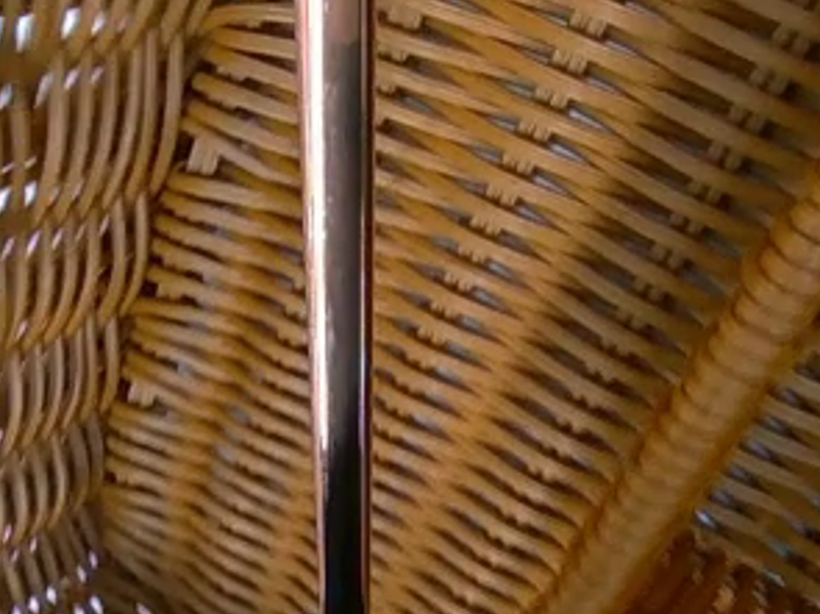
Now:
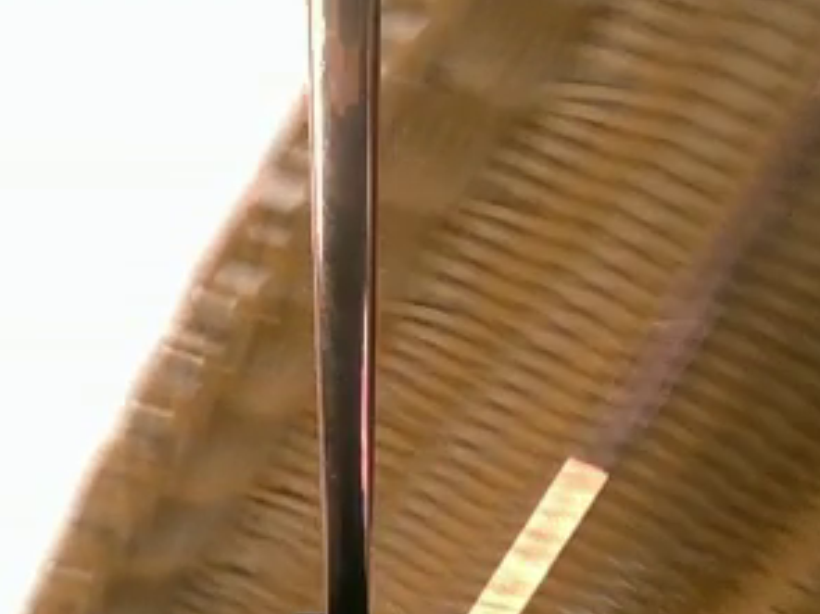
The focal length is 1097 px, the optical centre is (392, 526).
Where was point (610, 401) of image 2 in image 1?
[527, 89]
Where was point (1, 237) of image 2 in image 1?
out of view
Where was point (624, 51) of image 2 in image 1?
out of view
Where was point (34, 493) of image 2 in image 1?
out of view
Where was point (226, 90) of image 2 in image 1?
out of view
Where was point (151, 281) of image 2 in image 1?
out of view
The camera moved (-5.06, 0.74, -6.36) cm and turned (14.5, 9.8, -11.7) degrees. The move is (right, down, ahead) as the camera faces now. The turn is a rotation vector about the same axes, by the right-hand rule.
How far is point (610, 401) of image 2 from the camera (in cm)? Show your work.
In image 1: (527, 89)
Lens distortion: small
Without the rotation = (527, 89) rotated by (-14.5, -9.8, 11.7) degrees = (389, 404)
Parallax in x = 389 - 610 = -221 px
Pixels from centre = 389 - 392 = -3 px
Depth = (focal length * move right - pixels from centre * move ahead) / parallax = (1097 * (-5.06) - (-3) * (-6.36)) / (-221) = (-5550.82 - 19.08) / (-221) = -5569.9 / (-221) = 25.2 cm
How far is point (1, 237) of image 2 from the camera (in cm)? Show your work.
In image 1: out of view, so can't triangulate
Depth by eye: about 32.3 cm
